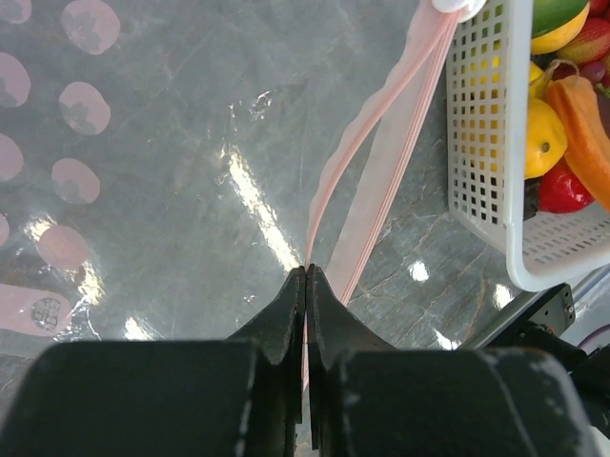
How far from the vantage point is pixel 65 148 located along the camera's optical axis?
0.224 metres

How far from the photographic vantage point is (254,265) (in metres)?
0.293

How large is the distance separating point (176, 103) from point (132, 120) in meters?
0.030

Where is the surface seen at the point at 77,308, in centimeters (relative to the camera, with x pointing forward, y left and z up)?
(24.7, 15.5, -5.3)

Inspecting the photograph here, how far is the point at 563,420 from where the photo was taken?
3.0 cm

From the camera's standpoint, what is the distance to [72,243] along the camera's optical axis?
237 mm

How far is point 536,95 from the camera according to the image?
290 millimetres

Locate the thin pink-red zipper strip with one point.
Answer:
(376, 181)

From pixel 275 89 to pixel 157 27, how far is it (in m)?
0.084

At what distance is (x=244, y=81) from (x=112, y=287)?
0.168 m

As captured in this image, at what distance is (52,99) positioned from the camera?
0.708 feet

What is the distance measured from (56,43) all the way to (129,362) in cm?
24.9

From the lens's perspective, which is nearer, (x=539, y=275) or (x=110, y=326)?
(x=110, y=326)

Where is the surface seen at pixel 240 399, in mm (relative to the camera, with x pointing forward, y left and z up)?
(32, 6, -14)

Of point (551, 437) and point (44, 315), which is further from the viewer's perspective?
point (44, 315)

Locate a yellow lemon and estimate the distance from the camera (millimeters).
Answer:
[539,139], 259 millimeters

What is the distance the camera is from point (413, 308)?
1.235 ft

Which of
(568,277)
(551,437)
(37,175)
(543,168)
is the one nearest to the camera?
(551,437)

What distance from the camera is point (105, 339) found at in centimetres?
26.9
